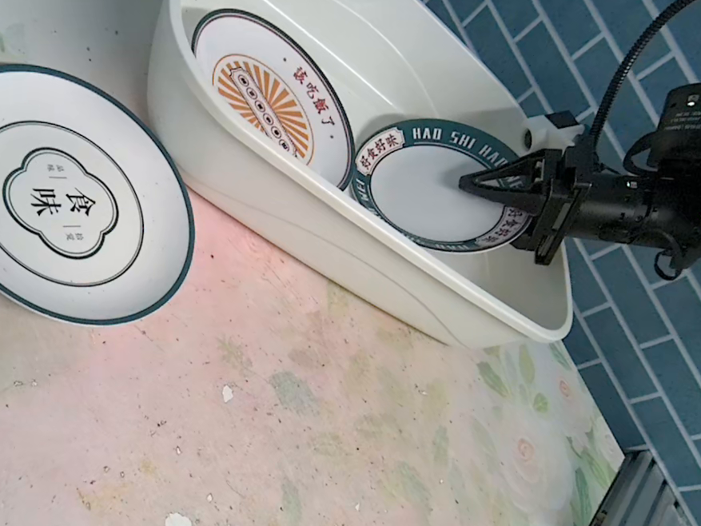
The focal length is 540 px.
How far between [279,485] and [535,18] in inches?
26.45

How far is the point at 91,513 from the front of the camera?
0.861 feet

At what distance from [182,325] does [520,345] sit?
46.0 centimetres

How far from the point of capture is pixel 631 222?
0.577 m

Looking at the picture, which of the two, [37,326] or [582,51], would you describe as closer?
[37,326]

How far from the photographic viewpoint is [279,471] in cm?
37.2

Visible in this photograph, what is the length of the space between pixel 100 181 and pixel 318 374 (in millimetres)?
221

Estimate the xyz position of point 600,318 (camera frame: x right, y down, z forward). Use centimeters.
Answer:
(31.8, 8.0, 83.8)

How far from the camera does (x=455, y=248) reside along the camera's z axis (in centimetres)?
60.3

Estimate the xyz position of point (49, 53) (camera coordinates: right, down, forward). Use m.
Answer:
(-0.222, -0.146, 0.382)

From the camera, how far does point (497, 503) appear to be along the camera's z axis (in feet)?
1.784

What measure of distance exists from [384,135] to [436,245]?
126 mm

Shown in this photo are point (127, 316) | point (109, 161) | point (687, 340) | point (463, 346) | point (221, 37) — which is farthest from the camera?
point (687, 340)

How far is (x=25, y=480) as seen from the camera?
0.244m

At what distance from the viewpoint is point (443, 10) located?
2.851 ft

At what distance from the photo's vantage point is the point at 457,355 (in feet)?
1.966

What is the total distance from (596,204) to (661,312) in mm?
307

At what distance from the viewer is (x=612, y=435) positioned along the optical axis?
33.67 inches

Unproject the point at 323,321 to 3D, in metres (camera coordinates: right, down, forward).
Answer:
(-0.026, 0.049, 0.472)

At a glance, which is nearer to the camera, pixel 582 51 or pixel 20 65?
pixel 20 65

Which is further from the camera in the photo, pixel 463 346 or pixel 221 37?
pixel 463 346

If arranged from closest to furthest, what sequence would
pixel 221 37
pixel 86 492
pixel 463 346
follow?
pixel 86 492 → pixel 221 37 → pixel 463 346

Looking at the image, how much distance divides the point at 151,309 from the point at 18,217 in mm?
100
